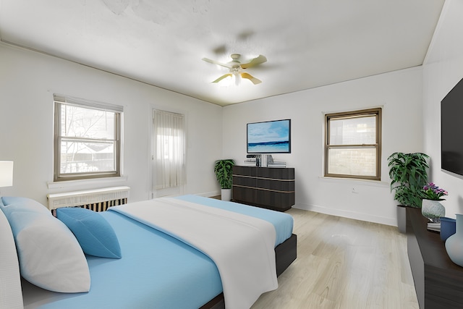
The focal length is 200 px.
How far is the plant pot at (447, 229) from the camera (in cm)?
151.1
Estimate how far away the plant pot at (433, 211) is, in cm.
187.5
